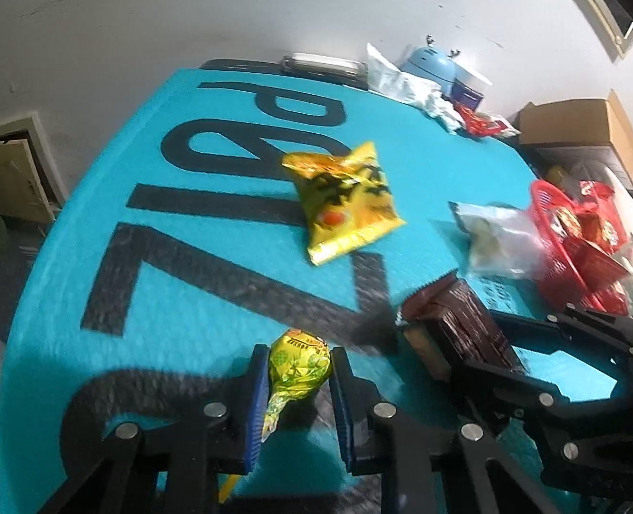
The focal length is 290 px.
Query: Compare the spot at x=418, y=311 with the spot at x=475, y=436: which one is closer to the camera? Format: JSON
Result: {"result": "spot at x=475, y=436"}
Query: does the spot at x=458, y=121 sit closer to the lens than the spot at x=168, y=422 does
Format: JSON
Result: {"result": false}
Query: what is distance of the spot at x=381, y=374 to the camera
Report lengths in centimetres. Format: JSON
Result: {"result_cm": 14.3}
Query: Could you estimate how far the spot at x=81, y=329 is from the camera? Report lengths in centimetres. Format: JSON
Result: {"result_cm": 10.9}
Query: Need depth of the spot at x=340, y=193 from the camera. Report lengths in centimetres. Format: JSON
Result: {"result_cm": 16.6}
